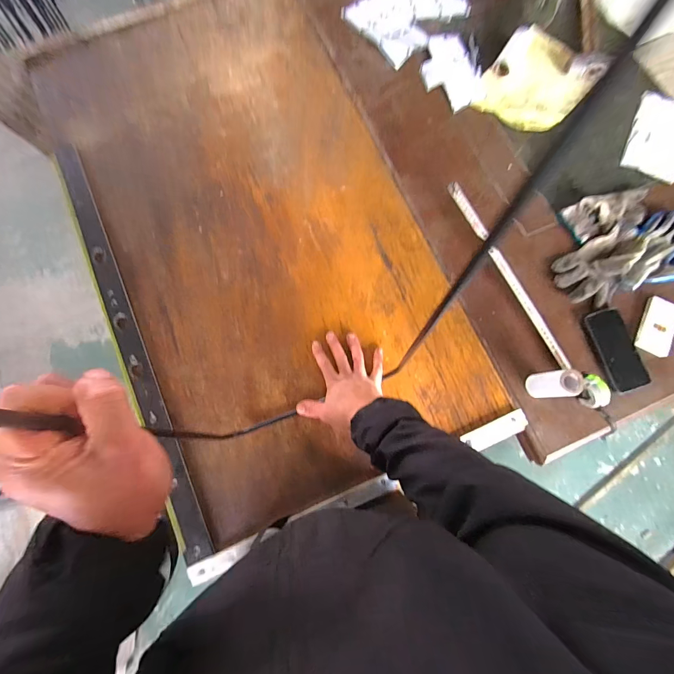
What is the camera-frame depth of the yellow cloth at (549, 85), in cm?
79.6
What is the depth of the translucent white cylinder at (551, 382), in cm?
60.9
